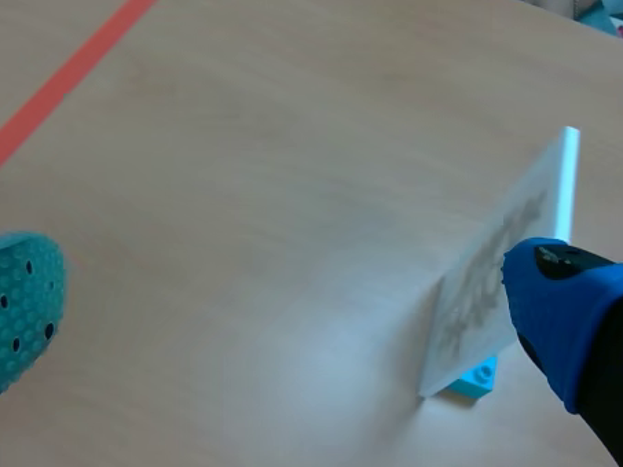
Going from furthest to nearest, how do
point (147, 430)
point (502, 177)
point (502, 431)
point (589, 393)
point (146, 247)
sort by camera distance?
point (502, 177) → point (146, 247) → point (502, 431) → point (147, 430) → point (589, 393)

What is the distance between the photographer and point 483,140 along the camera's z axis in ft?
1.437

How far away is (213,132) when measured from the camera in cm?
40.1

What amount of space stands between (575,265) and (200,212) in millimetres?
297

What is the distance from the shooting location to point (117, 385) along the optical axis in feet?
0.974

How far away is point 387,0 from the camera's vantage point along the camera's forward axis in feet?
1.704

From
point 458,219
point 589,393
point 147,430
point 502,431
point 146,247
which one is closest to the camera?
point 589,393

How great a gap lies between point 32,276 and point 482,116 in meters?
0.417

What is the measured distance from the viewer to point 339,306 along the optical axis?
1.116 ft

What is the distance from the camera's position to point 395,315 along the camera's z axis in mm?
343

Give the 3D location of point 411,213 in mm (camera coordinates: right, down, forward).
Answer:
(73, -14, 388)

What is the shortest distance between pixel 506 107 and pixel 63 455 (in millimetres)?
416

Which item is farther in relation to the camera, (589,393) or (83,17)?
(83,17)

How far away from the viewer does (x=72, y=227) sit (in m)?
0.344

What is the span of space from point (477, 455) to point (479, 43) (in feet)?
1.232

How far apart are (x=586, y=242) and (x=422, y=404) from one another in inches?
7.46

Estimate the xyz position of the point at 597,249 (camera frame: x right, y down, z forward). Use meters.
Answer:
(0.216, 0.012, 0.395)

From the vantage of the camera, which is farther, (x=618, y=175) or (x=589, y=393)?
(x=618, y=175)

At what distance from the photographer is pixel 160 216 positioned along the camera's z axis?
35.7cm

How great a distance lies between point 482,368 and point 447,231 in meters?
0.111

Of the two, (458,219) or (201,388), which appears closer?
(201,388)

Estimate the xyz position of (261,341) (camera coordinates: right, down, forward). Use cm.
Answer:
(-2.9, 6.4, 32.1)

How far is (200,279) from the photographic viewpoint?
1.106 ft
